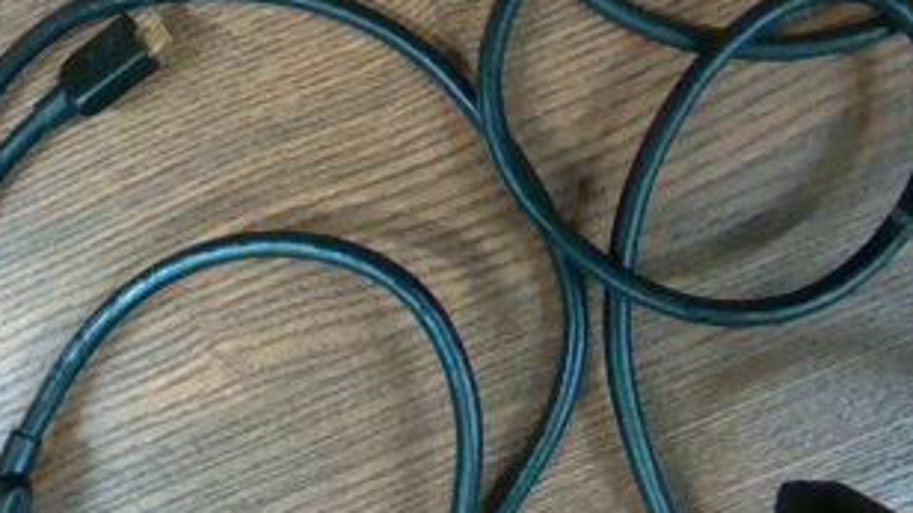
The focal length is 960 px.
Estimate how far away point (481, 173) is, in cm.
21.3
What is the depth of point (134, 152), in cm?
21.8
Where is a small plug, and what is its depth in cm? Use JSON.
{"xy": [117, 57], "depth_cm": 21.1}
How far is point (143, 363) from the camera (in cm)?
21.6
